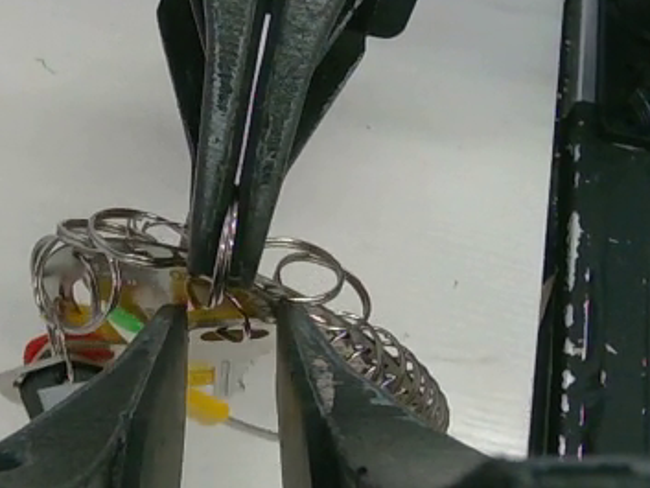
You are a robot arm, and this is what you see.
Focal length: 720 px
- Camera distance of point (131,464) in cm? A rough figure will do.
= 7
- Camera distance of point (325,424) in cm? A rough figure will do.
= 9
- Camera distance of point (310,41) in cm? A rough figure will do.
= 12
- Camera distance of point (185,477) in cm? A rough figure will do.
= 33
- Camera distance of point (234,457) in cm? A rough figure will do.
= 33
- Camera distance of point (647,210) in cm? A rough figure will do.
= 41
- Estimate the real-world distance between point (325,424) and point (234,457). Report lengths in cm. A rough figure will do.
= 26
